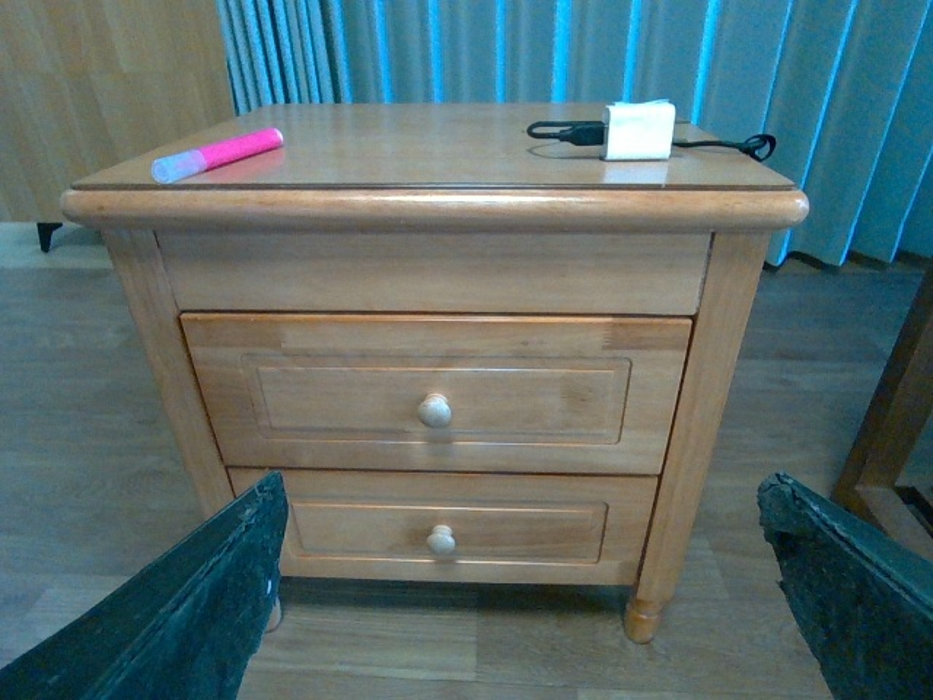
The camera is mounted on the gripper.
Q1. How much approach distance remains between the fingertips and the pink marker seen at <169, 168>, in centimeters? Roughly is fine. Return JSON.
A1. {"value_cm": 31}

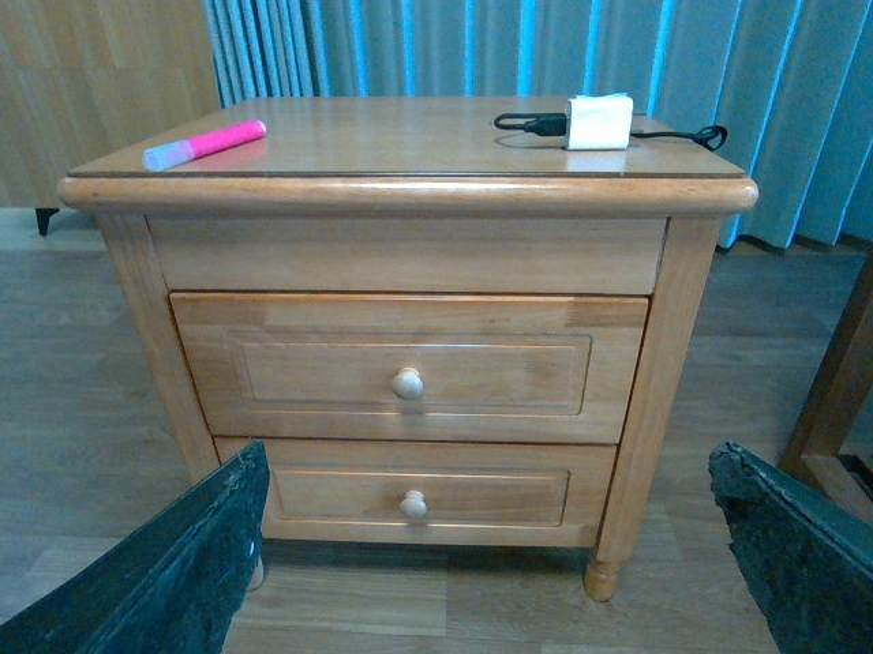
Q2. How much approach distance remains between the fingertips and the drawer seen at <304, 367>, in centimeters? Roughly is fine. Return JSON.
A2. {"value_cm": 30}

